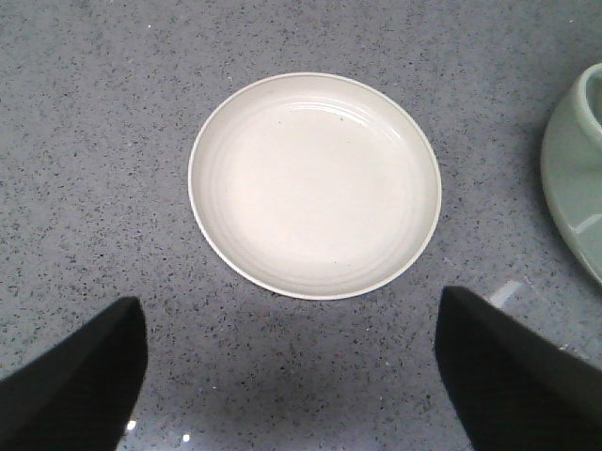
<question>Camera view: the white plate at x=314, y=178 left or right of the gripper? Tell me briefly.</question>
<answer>To grasp the white plate at x=314, y=178, the jaws have to slide right.</answer>
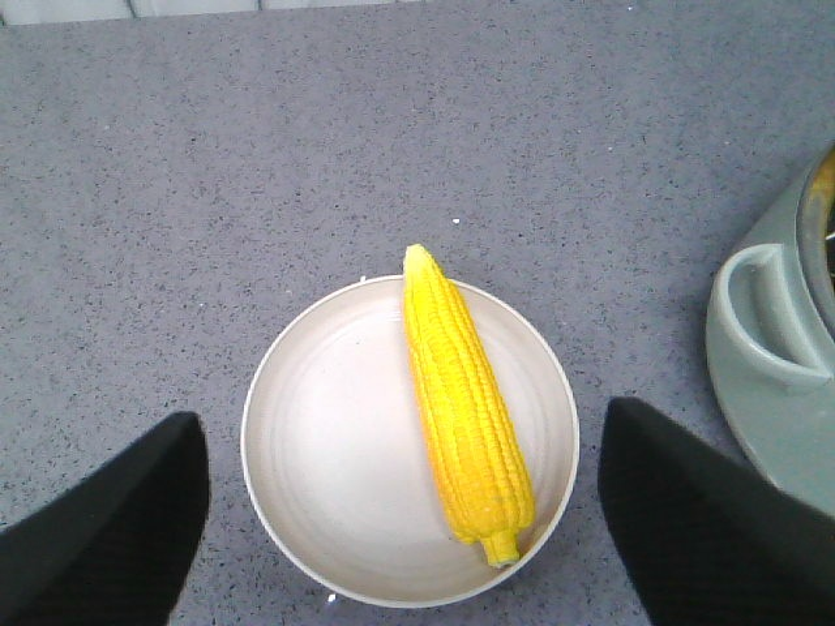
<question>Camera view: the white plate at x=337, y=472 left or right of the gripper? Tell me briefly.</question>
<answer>To grasp the white plate at x=337, y=472, the jaws have to slide left.</answer>
